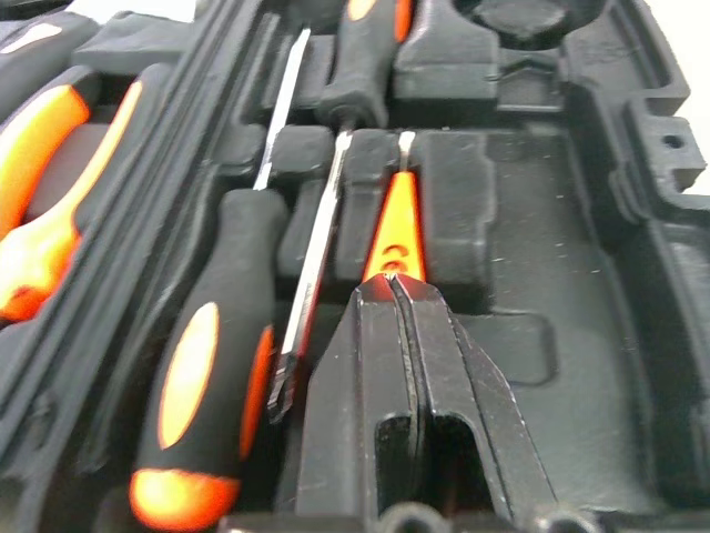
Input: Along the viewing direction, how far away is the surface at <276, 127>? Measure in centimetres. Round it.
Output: 14 cm
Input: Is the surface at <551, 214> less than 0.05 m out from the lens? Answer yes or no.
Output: no
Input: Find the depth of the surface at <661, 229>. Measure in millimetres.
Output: 104 mm
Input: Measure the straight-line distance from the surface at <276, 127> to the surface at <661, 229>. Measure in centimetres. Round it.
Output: 11 cm
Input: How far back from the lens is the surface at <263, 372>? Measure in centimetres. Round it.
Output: 10 cm
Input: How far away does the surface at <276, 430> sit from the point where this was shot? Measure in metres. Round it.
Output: 0.09 m
